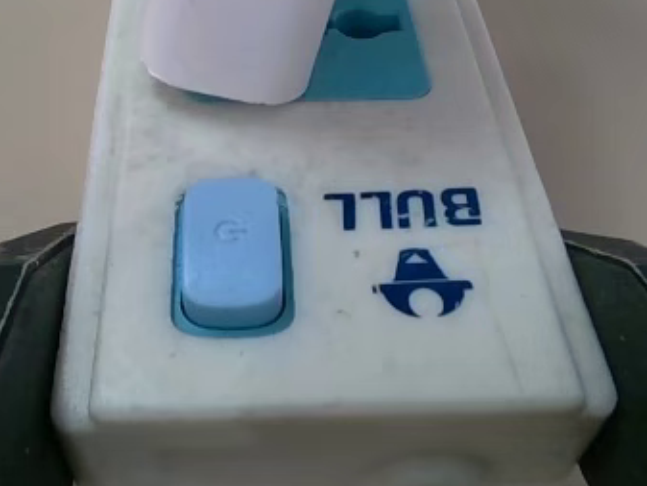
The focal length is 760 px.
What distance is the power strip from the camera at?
0.090 m.

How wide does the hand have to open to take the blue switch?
0.011 m.

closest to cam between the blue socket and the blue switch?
The blue switch.

